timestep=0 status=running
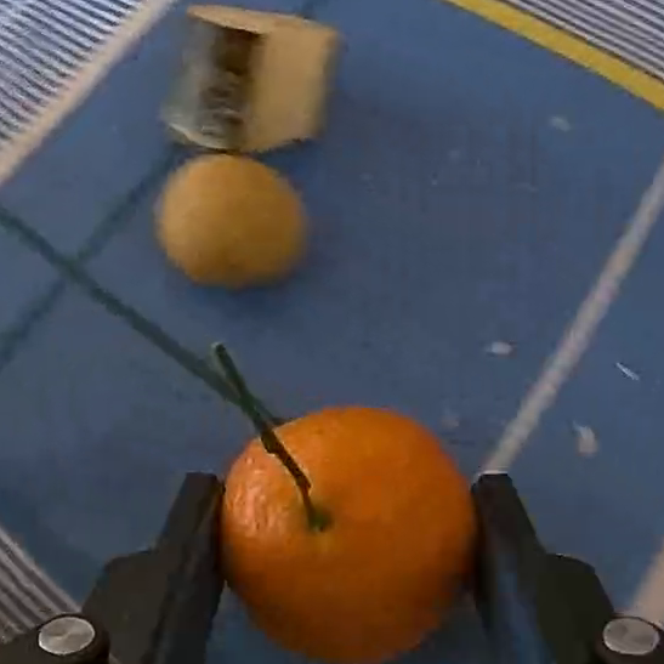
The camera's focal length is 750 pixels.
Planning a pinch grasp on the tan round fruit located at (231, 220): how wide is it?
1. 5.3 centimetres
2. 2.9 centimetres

2

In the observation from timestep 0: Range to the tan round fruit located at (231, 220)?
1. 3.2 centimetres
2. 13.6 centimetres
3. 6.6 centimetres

2

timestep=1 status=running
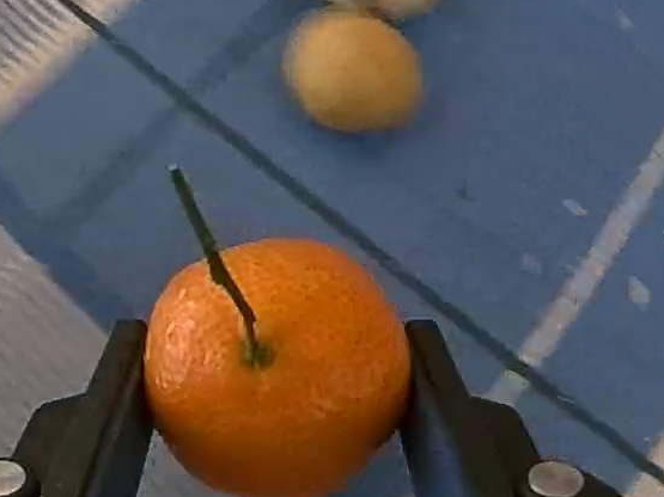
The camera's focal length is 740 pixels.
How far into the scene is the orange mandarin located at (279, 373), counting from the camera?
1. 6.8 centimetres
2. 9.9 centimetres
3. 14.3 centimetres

2

